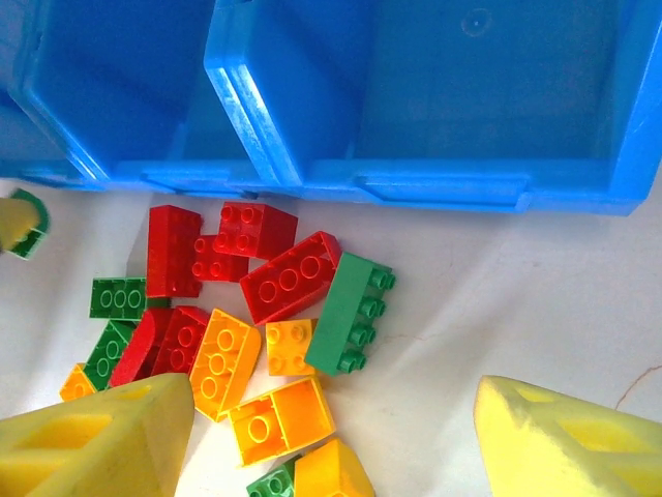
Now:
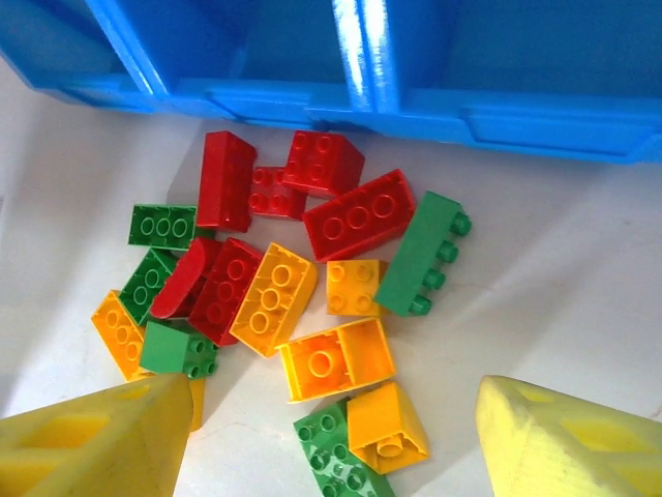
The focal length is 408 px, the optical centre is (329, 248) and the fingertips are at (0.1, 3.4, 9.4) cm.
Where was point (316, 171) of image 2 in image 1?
[243, 241]
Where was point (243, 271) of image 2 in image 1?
[192, 338]
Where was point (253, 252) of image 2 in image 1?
[201, 318]
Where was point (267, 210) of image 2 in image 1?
[210, 277]
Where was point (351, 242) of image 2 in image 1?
[284, 304]
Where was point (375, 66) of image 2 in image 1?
[269, 147]
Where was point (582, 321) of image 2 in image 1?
[506, 365]
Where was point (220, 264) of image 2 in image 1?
[171, 332]
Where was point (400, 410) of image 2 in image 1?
[341, 468]
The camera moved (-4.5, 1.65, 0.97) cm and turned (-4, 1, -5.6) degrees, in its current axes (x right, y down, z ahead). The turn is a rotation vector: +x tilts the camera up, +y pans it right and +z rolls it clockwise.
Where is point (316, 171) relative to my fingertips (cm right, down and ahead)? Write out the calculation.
In image 1: (243, 241)
Lens distortion: small
Corrected for the turn = (243, 241) rotated by (4, -1, 5.6) degrees = (238, 204)
Parallax in x = 238 - 316 = -78 px
Pixels from centre = 238 - 329 = -91 px
Depth = (focal length * move right - pixels from centre * move ahead) / parallax = (408 * (-4.5) - (-91) * 0.97) / (-78) = (-1836 - (-88.27)) / (-78) = -1747.73 / (-78) = 22.4 cm
Right of the camera = (x - centre x) * depth / focal length = (316 - 329) * 22.4 / 408 = -0.7 cm
Down from the camera = (y - centre y) * depth / focal length = (171 - 248) * 22.4 / 408 = -4.2 cm
From the fingertips = (right, down, depth) - fingertips = (-0.7, -4.2, 22.4) - (0.1, 3.4, 9.4) = (-0.8, -7.6, 13.0) cm
Between the fingers? no
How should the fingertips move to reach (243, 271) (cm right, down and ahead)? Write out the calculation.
In image 1: (192, 338)
Lens distortion: small
Corrected for the turn = (192, 338) rotated by (4, -1, 5.6) degrees = (179, 295)
Parallax in x = 179 - 243 = -64 px
Pixels from centre = 179 - 329 = -150 px
Depth = (focal length * move right - pixels from centre * move ahead) / parallax = (408 * (-4.5) - (-150) * 0.97) / (-64) = (-1836 - (-145.5)) / (-64) = -1690.5 / (-64) = 26.4 cm
Right of the camera = (x - centre x) * depth / focal length = (243 - 329) * 26.4 / 408 = -5.6 cm
Down from the camera = (y - centre y) * depth / focal length = (271 - 248) * 26.4 / 408 = 1.5 cm
From the fingertips = (right, down, depth) - fingertips = (-5.6, 1.5, 26.4) - (0.1, 3.4, 9.4) = (-5.7, -1.9, 17.0) cm
Between the fingers? no
